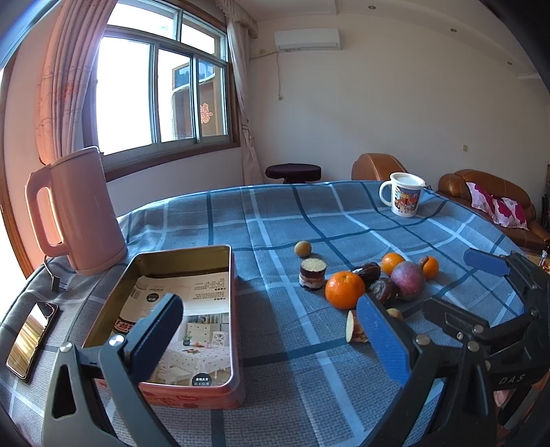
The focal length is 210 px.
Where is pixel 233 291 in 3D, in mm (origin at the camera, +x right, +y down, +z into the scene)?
(-37, 58, 211)

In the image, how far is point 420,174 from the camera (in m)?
2.068

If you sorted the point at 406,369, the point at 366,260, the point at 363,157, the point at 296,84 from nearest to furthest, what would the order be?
the point at 406,369 → the point at 366,260 → the point at 363,157 → the point at 296,84

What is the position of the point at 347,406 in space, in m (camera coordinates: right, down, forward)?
(0.064, 0.140, 0.121)

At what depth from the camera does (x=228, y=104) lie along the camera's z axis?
6.643 feet

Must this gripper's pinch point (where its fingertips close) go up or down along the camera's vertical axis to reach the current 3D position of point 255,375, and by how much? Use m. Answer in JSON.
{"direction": "down", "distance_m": 0.092}

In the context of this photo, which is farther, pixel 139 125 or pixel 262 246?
pixel 139 125

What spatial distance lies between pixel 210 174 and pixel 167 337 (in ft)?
6.516

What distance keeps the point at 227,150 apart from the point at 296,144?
34.76 inches

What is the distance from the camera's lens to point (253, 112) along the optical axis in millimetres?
2366

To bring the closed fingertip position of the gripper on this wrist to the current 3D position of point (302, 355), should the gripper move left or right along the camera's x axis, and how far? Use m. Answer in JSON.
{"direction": "right", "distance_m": 0.032}

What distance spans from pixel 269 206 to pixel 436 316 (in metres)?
0.416

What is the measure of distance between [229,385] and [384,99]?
2.792 m

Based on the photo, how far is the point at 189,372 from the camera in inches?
6.17

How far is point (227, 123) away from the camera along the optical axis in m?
2.122

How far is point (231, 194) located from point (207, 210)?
7.2 cm

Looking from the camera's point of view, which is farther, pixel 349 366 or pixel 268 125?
pixel 268 125

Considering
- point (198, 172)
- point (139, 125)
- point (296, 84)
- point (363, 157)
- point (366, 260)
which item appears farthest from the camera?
point (296, 84)

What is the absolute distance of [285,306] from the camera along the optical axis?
0.235 metres

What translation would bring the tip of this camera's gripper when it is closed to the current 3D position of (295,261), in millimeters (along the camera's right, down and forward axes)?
(41, 5, 195)

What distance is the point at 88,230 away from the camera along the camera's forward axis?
0.923 feet

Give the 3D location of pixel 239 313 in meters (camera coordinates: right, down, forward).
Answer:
(-0.034, 0.091, 0.232)

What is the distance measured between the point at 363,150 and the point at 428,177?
96.3 centimetres

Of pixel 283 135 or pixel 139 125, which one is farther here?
pixel 283 135

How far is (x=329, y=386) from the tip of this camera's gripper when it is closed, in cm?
10.9

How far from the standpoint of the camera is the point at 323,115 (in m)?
2.166

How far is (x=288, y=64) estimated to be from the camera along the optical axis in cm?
196.7
